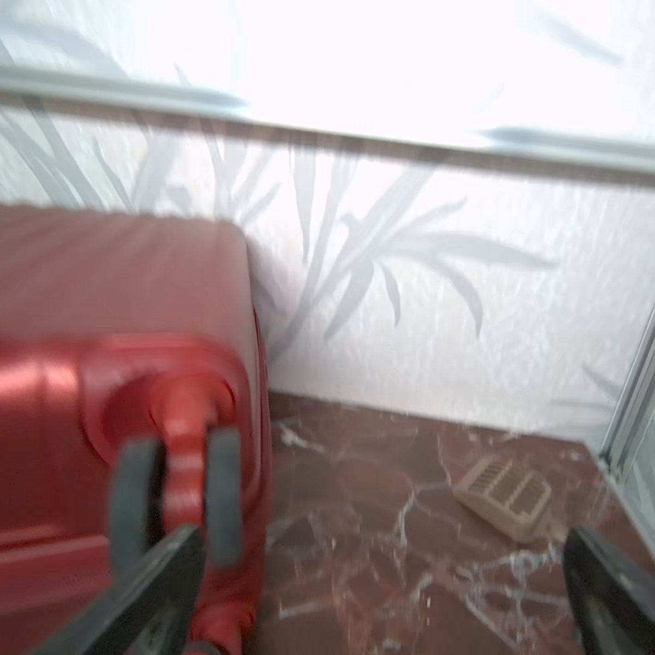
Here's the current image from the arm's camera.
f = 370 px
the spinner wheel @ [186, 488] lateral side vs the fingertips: left
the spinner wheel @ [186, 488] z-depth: 16 centimeters
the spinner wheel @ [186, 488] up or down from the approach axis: down
